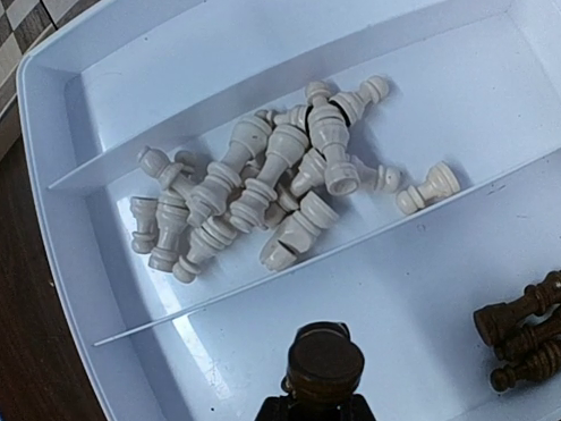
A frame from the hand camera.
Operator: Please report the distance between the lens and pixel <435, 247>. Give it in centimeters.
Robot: Approximately 16.3 cm.
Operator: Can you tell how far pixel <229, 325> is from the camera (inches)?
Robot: Maybe 7.0 in.
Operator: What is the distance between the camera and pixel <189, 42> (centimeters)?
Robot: Around 19.7 cm.
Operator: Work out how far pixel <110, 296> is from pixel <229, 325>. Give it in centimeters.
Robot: Just about 6.7 cm.
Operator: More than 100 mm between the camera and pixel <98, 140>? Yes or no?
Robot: yes
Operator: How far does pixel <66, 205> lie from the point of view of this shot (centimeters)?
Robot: That's 18.1 cm.
